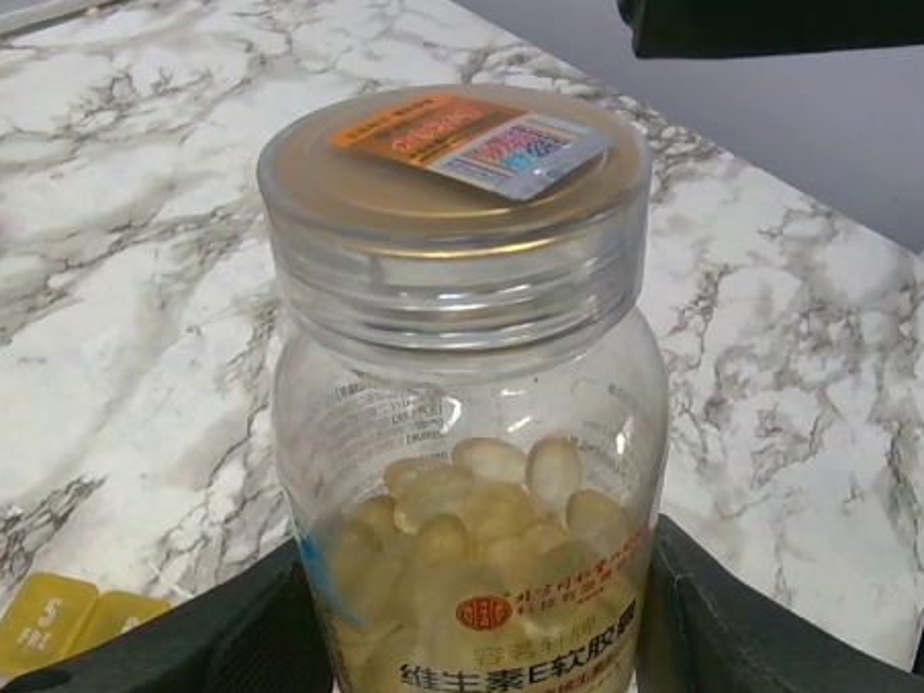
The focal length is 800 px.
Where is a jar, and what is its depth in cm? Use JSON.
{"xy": [469, 399], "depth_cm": 7.8}
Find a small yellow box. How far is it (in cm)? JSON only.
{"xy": [37, 630], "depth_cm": 29.8}
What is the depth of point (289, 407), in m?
0.09
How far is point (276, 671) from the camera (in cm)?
10.2
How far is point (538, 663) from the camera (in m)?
0.10
